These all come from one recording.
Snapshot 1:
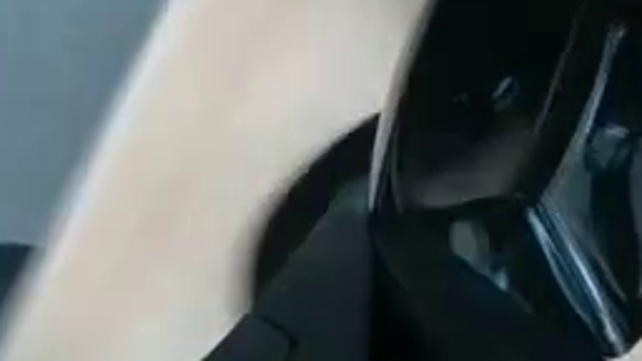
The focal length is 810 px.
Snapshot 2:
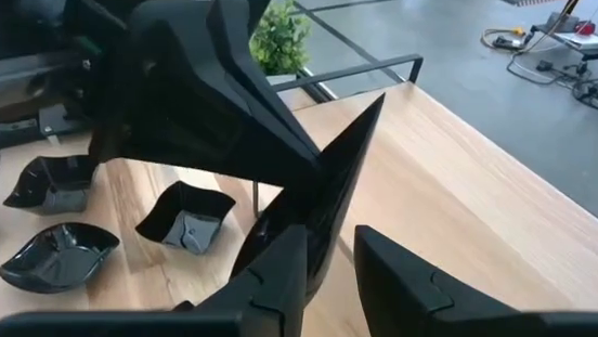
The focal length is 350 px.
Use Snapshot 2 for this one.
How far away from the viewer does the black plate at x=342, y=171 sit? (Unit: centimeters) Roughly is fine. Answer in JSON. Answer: {"estimate_cm": 11}
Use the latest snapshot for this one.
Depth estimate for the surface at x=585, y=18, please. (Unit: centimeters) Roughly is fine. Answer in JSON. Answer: {"estimate_cm": 336}
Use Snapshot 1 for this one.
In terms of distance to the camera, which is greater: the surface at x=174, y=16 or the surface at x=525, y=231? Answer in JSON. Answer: {"estimate": "surface at x=174, y=16"}
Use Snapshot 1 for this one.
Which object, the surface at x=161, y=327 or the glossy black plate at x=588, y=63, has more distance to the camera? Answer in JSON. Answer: {"estimate": "surface at x=161, y=327"}
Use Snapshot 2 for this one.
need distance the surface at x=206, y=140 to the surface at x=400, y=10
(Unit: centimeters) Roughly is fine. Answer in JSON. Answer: {"estimate_cm": 423}
